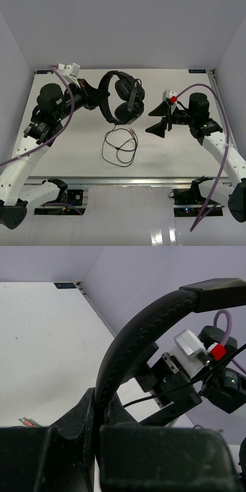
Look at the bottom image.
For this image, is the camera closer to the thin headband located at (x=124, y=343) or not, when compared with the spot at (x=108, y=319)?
Yes
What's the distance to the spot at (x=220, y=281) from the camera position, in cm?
10.3 cm
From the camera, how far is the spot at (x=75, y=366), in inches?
25.7 in
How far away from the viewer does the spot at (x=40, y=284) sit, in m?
0.747 m
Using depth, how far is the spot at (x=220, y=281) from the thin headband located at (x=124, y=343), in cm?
5.7 cm
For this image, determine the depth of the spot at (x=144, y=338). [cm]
9.9 cm
